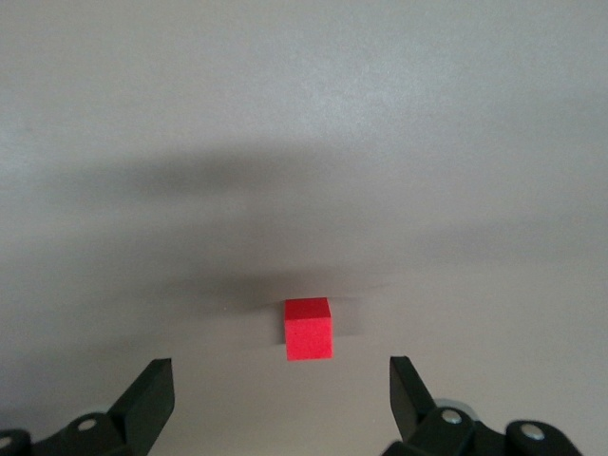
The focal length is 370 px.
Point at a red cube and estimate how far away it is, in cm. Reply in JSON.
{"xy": [309, 341], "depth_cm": 27.5}
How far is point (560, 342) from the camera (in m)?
0.32
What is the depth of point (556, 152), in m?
0.28
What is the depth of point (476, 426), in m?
0.10
